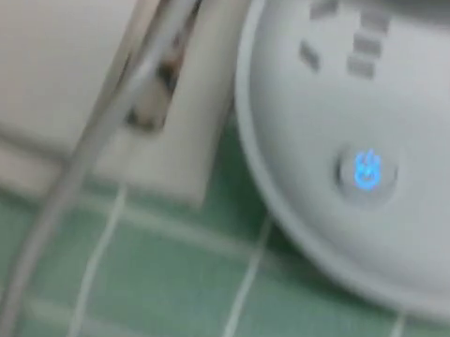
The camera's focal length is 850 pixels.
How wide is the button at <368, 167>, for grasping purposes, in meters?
Approximately 0.015 meters.
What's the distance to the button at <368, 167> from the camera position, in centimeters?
Its depth is about 22.6 centimeters.
